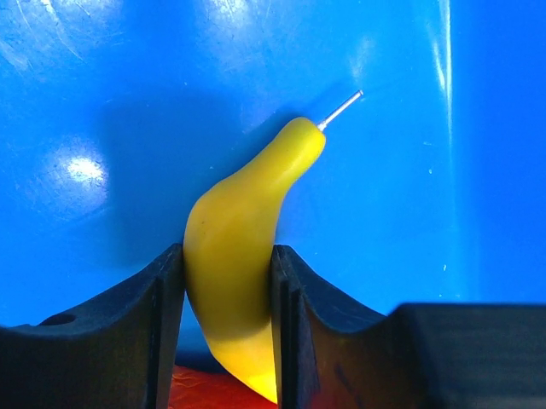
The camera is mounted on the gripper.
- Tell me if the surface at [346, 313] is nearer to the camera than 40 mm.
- No.
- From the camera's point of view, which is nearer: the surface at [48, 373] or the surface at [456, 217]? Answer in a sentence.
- Of the surface at [48, 373] and the surface at [456, 217], nearest the camera position is the surface at [48, 373].
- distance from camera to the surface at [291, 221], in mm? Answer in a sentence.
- Measured from the camera, the surface at [291, 221] is 157 mm away.
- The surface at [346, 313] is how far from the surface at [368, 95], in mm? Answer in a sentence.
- Between the surface at [368, 95] and the surface at [346, 313], the distance is 91 mm.
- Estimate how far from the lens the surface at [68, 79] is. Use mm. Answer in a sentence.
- From the viewpoint of this photo, the surface at [68, 79] is 109 mm away.
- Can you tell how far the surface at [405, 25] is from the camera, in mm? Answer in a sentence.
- In this image, the depth of the surface at [405, 25] is roughly 131 mm.
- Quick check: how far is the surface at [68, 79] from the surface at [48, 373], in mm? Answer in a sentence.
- As the crow flies, the surface at [68, 79] to the surface at [48, 373] is 94 mm.
